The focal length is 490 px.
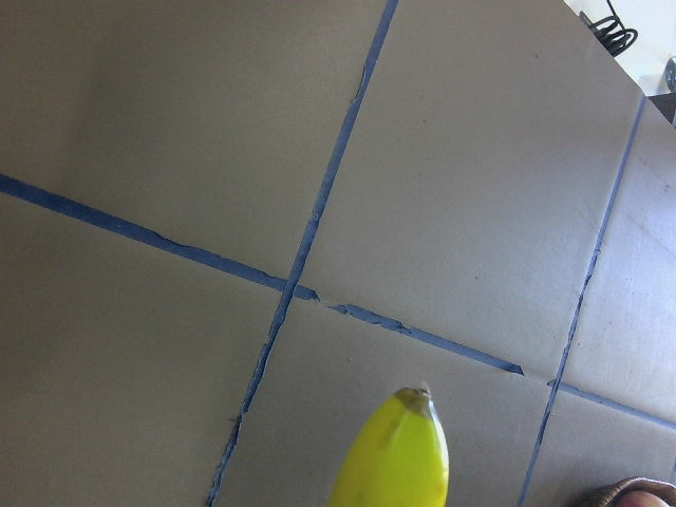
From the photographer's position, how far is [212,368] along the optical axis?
14.47 inches

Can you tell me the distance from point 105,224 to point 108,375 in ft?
0.33

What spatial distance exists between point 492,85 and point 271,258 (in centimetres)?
29.3

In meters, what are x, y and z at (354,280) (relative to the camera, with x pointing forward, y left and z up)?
(0.429, -0.014, -0.021)

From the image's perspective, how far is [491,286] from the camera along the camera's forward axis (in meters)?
0.53

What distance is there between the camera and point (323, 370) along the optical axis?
42.1cm

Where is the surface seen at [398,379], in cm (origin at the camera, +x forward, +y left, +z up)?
(46.8, -5.7, -11.7)

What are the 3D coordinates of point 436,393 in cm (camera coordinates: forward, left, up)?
(49.7, -9.9, -13.9)

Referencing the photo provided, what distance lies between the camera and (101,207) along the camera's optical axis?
31.7 centimetres

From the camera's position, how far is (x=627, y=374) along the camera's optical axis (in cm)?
69.9

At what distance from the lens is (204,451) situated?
37.0cm

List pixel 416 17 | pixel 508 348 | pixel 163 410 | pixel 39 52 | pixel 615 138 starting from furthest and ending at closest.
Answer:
1. pixel 615 138
2. pixel 508 348
3. pixel 416 17
4. pixel 163 410
5. pixel 39 52

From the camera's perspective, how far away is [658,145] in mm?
684

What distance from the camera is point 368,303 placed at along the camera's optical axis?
43.9 centimetres

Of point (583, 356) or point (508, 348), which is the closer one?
point (508, 348)

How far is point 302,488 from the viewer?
1.381ft

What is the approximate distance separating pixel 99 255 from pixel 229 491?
20.9cm

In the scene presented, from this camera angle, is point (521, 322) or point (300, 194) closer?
point (300, 194)

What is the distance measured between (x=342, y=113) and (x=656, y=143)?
51.9cm

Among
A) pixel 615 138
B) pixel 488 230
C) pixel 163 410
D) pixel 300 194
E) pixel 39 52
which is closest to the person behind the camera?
pixel 39 52

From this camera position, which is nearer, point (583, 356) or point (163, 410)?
point (163, 410)

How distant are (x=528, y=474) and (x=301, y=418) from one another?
13.49 inches

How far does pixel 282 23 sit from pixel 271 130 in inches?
3.14
